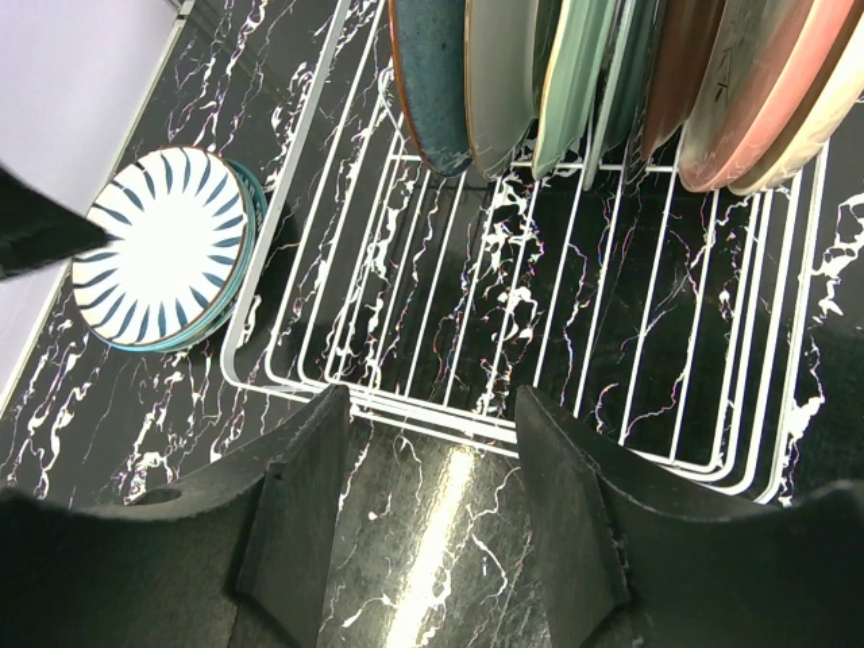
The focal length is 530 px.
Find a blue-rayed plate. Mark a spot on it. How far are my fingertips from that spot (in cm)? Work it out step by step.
Where the fingertips would meet: pixel (431, 398), depth ≈ 14.9 cm
Blue-rayed plate: pixel (176, 209), depth ≈ 52.2 cm
Ahead = object depth - fingertip depth = 52.2 - 14.9 = 37.3 cm
Right of the fingertips ≈ -25.8 cm
Down from the fingertips ≈ -13.8 cm
Distance = sqrt(ahead^2 + right^2 + down^2) = sqrt(37.3^2 + (-25.8)^2 + (-13.8)^2) = 47.4 cm
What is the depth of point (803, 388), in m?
0.31
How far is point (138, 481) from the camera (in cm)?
48.7
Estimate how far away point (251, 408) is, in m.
0.46
